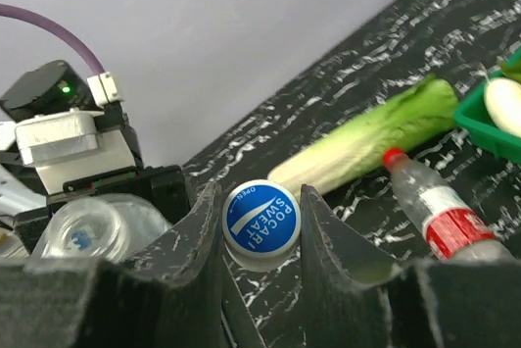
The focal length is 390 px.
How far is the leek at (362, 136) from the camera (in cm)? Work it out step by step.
True size ≈ 7.9 cm
Edges: (352, 118), (379, 166)
Size in pixels = sqrt((379 - 352)^2 + (166 - 118)^2) = 55 px
Depth = focal length * true size / size in pixels = 390 * 7.9 / 55 = 56.0 cm
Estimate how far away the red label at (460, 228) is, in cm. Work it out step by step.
True size ≈ 5.8 cm
Edges: (428, 242), (480, 220)
Size in pixels = sqrt((480 - 428)^2 + (242 - 220)^2) = 56 px
Depth = focal length * true size / size in pixels = 390 * 5.8 / 56 = 40.4 cm
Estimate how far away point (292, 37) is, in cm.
85.8
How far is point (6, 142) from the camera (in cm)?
40.7
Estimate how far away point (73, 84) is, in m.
0.30
